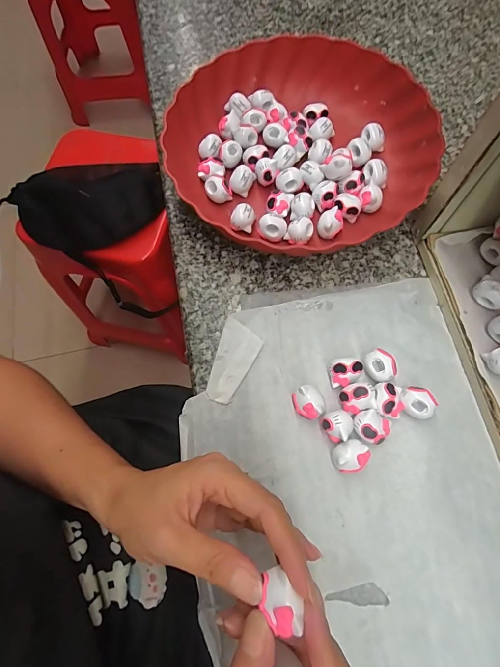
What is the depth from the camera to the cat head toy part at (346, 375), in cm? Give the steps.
Edge pixels: (328, 372), (363, 372)
Actual span parallel to the image plane ≈ 2.8 cm
Span in pixels = 363 − 328 = 35 px
Focal length ≈ 360 px
Depth = focal length × actual span / span in pixels = 360 × 2.8 / 35 = 28.8 cm
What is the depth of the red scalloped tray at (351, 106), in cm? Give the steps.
Edge pixels: (160, 145), (444, 145)
Actual span parallel to the image plane ≈ 27.5 cm
Span in pixels = 444 − 160 = 284 px
Depth = focal length × actual span / span in pixels = 360 × 27.5 / 284 = 34.9 cm
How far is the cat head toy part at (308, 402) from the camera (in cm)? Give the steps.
Edge pixels: (309, 385), (309, 420)
Actual span parallel to the image plane ≈ 2.7 cm
Span in pixels = 420 − 385 = 35 px
Depth = focal length × actual span / span in pixels = 360 × 2.7 / 35 = 27.8 cm
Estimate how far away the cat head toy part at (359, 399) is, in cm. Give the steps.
Edge pixels: (338, 399), (375, 399)
Actual span parallel to the image plane ≈ 2.8 cm
Span in pixels = 375 − 338 = 37 px
Depth = focal length × actual span / span in pixels = 360 × 2.8 / 37 = 27.2 cm
